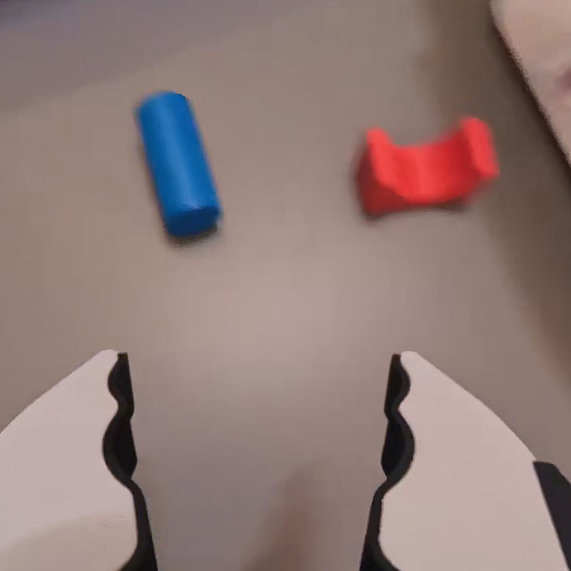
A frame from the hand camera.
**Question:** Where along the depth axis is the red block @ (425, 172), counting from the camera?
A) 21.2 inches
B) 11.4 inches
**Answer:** B

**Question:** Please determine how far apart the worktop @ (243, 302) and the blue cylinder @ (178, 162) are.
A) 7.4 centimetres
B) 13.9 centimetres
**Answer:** A

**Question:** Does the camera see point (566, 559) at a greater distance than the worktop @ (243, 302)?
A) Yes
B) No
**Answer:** B

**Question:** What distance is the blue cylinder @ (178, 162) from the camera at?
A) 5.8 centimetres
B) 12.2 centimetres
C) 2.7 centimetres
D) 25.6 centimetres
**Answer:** D

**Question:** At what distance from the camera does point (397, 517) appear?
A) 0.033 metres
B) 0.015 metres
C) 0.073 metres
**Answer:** C

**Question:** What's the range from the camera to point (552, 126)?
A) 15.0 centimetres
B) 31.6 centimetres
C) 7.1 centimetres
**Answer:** B

